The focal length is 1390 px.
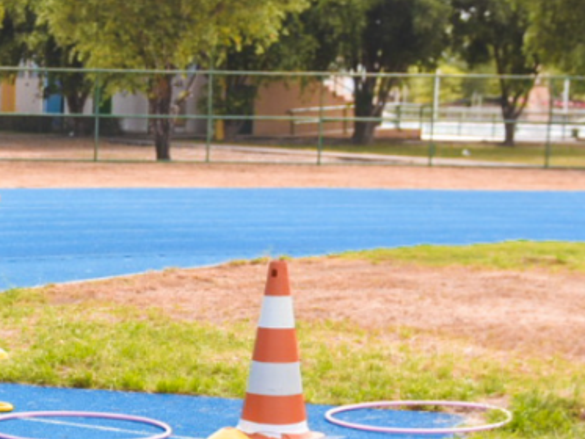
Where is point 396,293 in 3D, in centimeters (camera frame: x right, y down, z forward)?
(91, 66, 1244)

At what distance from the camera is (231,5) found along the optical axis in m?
36.8

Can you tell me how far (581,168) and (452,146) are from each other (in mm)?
8805

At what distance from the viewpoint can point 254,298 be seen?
11954 millimetres

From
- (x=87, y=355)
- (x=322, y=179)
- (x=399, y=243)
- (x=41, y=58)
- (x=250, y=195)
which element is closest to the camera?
(x=87, y=355)

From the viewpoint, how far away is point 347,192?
2693 cm

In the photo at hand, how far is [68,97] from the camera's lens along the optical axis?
4950cm

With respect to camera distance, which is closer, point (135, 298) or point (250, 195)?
point (135, 298)

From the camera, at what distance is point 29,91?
5786 centimetres

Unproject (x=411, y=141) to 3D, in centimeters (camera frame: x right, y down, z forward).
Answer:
(352, -231, 4185)

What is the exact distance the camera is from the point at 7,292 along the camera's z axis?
38.4ft

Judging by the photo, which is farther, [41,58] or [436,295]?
[41,58]

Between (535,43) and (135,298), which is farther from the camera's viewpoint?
(535,43)

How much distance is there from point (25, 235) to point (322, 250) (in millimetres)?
3825

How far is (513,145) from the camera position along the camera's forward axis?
42.2 metres

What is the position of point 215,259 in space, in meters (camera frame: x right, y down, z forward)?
(-0.86, 0.45, 15.60)

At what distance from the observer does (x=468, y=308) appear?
11.7 metres

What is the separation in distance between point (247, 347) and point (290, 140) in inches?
1218

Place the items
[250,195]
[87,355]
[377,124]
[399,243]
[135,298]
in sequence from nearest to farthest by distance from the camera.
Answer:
1. [87,355]
2. [135,298]
3. [399,243]
4. [250,195]
5. [377,124]

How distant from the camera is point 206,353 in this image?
9364 mm

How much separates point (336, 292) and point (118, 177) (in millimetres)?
17023

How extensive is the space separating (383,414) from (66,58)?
43.7 metres

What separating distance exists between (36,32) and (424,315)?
1548 inches
